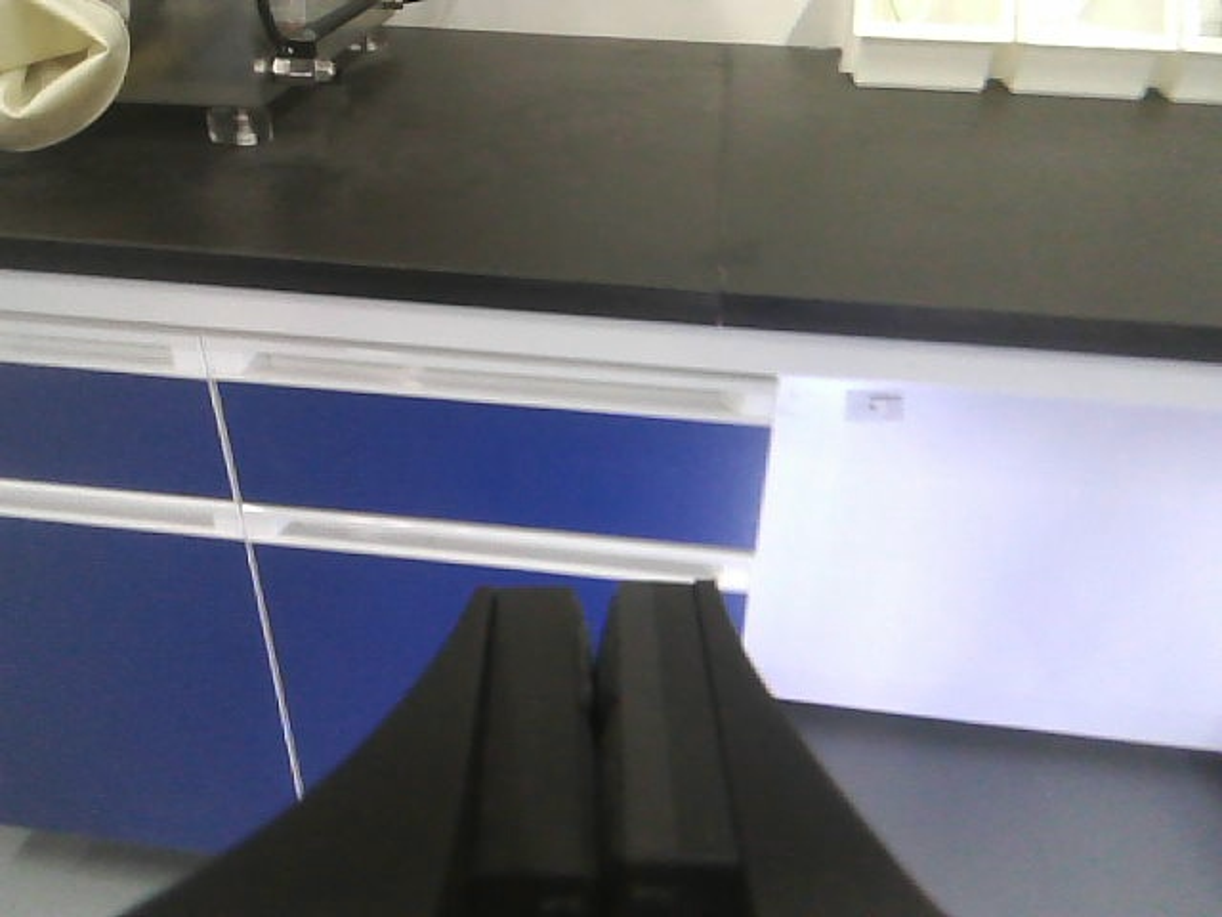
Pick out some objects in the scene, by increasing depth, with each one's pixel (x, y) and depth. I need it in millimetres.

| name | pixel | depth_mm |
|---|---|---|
| blue drawer cabinet | [569, 470] | 664 |
| blue drawer cabinet | [56, 425] | 704 |
| blue drawer cabinet | [356, 633] | 773 |
| blue drawer cabinet | [138, 703] | 853 |
| white plastic bin | [1100, 48] | 951 |
| white plastic bin | [1194, 73] | 952 |
| white plastic bin | [925, 44] | 971 |

